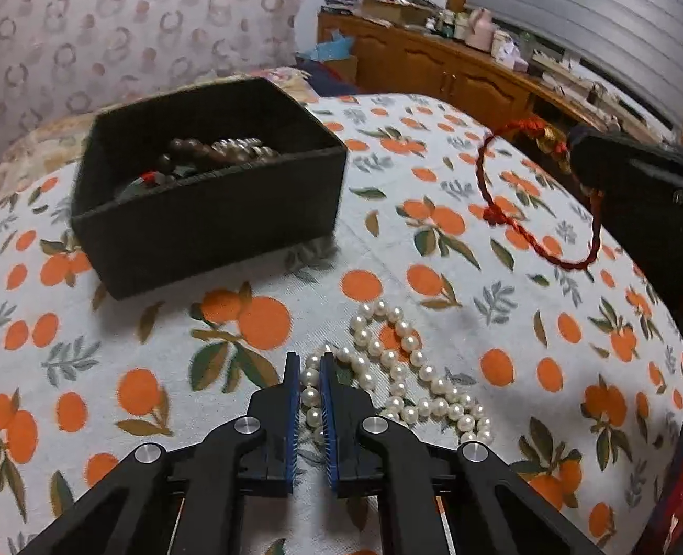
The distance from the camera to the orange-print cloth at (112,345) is 12.1 cm.
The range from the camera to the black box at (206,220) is 13.0 cm.
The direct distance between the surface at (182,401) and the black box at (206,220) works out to 7.8 cm.
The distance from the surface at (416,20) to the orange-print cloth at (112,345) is 190.5 cm.
